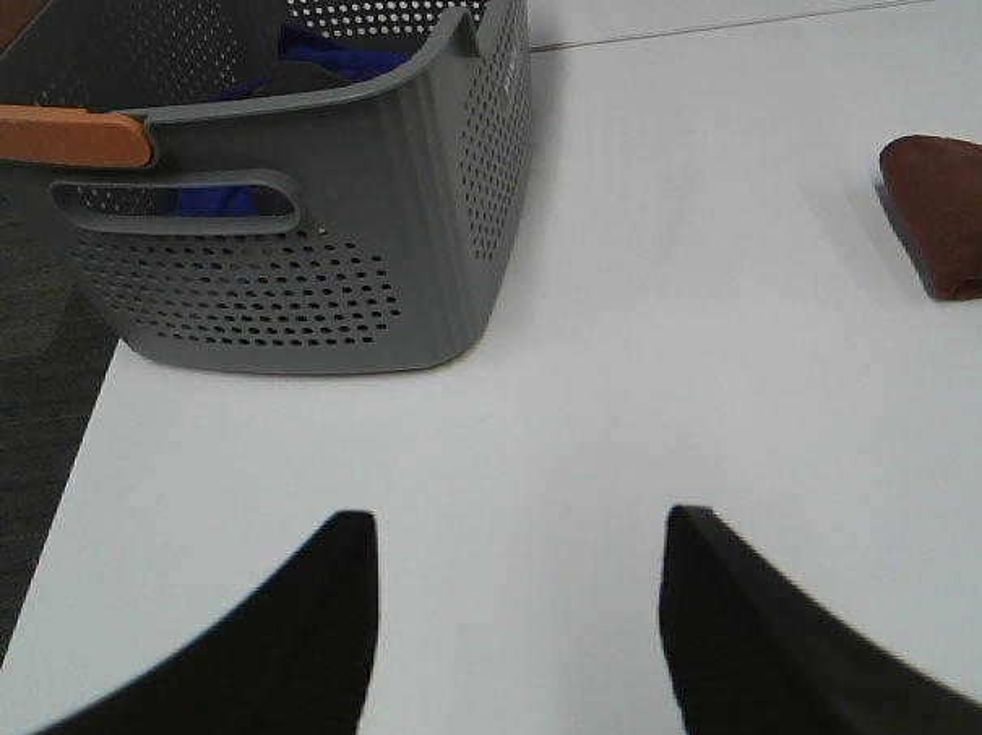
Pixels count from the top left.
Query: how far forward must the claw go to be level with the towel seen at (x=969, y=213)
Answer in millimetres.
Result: Approx. 342 millimetres
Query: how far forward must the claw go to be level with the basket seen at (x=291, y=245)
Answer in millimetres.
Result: Approx. 282 millimetres
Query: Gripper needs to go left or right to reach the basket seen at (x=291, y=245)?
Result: Left
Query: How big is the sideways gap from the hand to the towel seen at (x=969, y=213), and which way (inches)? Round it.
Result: Right: 10 inches
